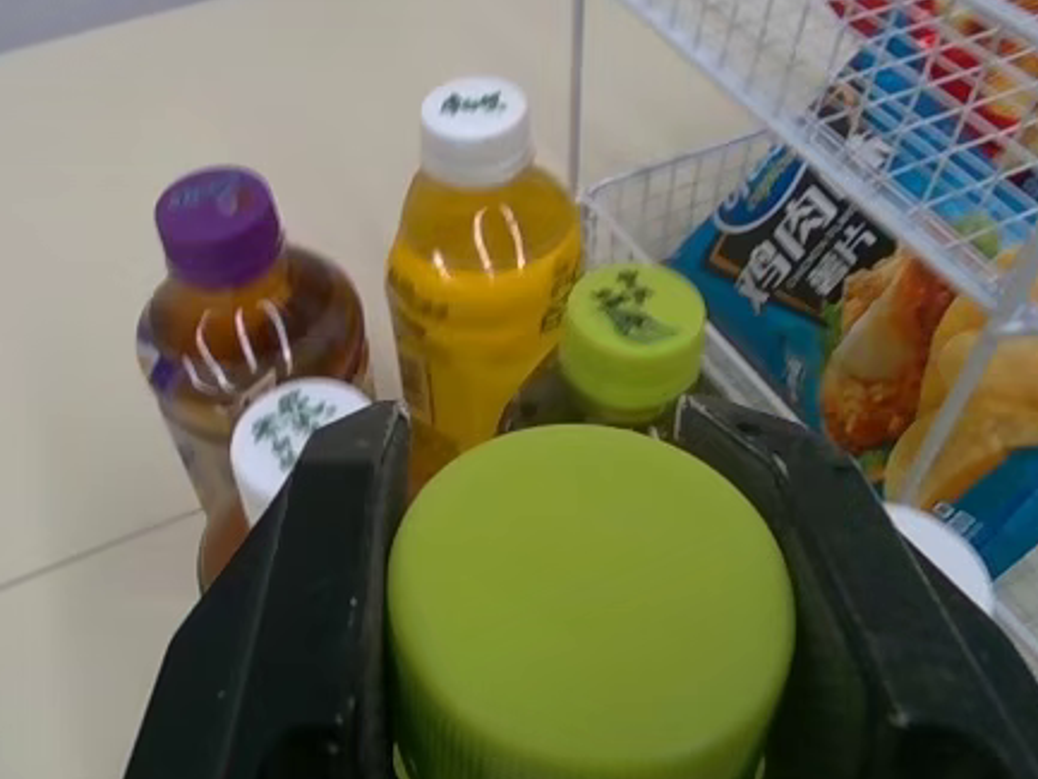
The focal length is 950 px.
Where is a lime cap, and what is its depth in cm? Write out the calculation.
Pixel: (590, 629)
Edges: (396, 667), (789, 667)
Size in pixels = 789 − 396 = 393 px
True size ≈ 2.7 cm
Depth = focal length × true size ÷ size in pixels = 950 × 2.7 ÷ 393 = 6.5 cm
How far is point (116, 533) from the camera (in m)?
0.355
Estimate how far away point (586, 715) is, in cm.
6.2
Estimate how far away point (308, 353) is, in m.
0.249
